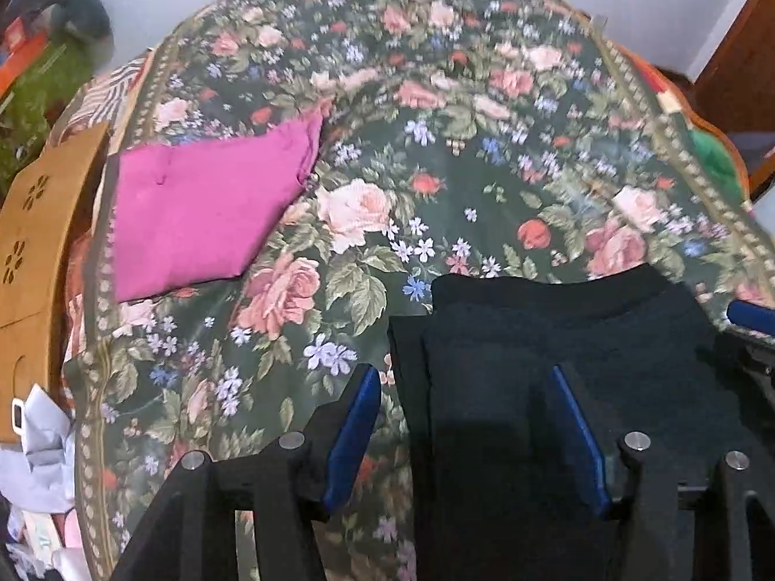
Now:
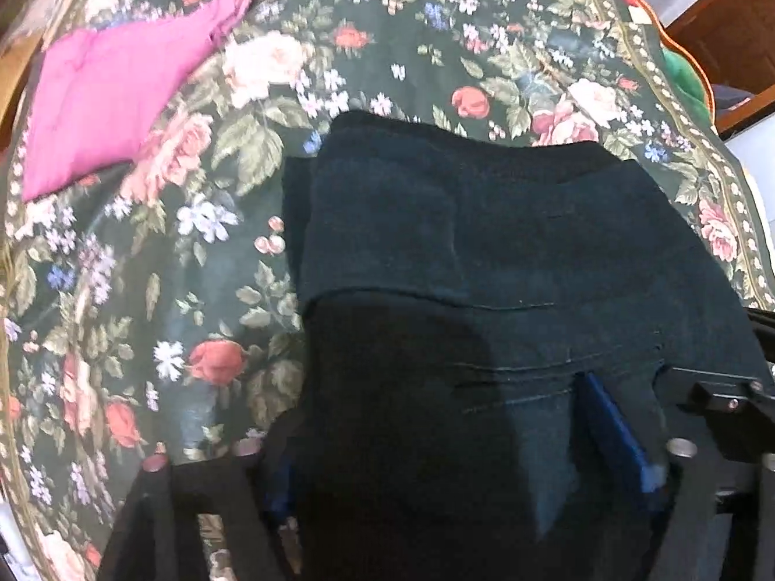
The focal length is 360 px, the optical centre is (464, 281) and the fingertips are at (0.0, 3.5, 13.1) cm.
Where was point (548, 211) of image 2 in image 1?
[614, 346]
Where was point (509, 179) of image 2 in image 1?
[581, 322]
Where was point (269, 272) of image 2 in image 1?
[388, 399]
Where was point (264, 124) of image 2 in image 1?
[367, 271]
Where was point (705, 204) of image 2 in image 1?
[742, 287]
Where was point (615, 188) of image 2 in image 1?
[666, 311]
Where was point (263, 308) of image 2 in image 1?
[387, 428]
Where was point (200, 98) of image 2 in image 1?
[301, 241]
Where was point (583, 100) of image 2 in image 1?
[627, 209]
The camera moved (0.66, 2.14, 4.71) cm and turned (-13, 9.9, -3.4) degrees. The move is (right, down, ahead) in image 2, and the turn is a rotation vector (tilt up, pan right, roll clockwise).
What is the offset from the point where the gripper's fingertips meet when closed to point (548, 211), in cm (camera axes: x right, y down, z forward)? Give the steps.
Match in image 1: (614, 346)
Lens distortion: too large to triangulate
Depth ≈ 16.6 cm
Right of the camera ≈ 4.0 cm
Down from the camera ≈ -3.4 cm
Offset = (right, down, depth) − fingertips = (4.0, -3.4, 16.6) − (0.0, 3.5, 13.1) = (4.0, -6.9, 3.5) cm
Is that point where the fingertips would close? no
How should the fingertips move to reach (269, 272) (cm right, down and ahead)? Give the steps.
Match in image 1: (388, 399)
Lens distortion: too large to triangulate
Depth ≈ 12.9 cm
Right of the camera ≈ -7.9 cm
Down from the camera ≈ -0.4 cm
Offset = (right, down, depth) − fingertips = (-7.9, -0.4, 12.9) − (0.0, 3.5, 13.1) = (-7.9, -3.9, -0.2) cm
Is that point where the fingertips would close? no
